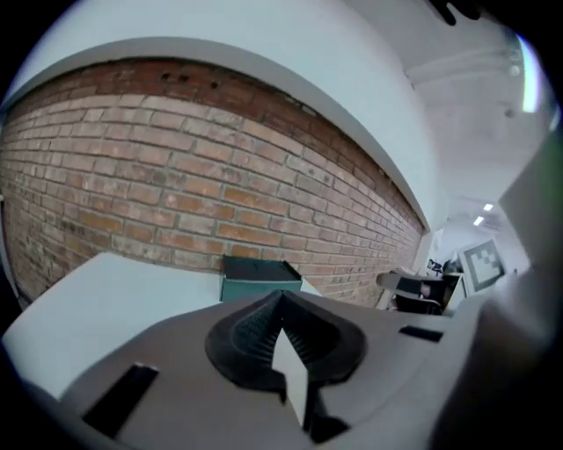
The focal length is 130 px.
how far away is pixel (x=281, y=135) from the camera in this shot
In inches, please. 17.1 inches
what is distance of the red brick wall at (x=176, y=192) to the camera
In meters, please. 0.341 meters
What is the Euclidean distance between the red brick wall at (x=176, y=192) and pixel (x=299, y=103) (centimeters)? 57.1 centimeters
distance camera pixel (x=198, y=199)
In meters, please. 0.374 meters
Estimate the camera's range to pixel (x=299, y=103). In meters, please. 0.427 meters
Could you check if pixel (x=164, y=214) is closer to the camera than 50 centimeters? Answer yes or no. Yes
